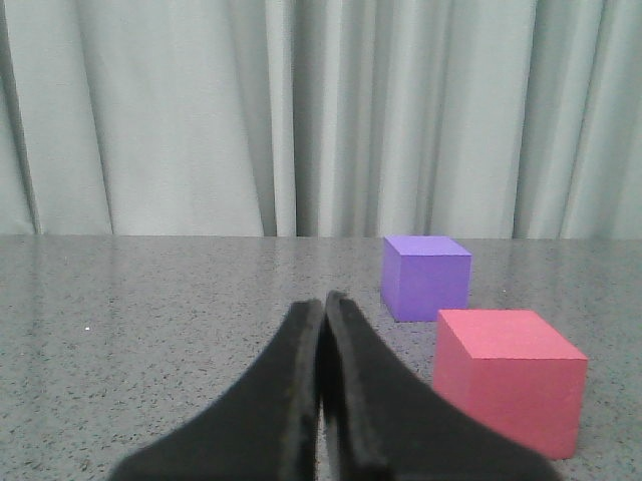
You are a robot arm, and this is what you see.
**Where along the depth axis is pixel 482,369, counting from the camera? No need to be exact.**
Its depth is about 25 cm.

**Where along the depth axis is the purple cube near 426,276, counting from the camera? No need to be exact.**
Its depth is about 41 cm.

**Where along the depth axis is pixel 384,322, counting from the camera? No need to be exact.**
Its depth is about 42 cm.

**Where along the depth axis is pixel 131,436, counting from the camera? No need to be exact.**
Its depth is about 27 cm.

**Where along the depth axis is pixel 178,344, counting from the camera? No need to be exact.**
Its depth is about 37 cm.

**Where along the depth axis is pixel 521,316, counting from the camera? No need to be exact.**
Its depth is about 29 cm.

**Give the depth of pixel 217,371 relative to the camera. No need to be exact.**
About 33 cm.

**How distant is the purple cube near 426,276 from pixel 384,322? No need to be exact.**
I get 5 cm.

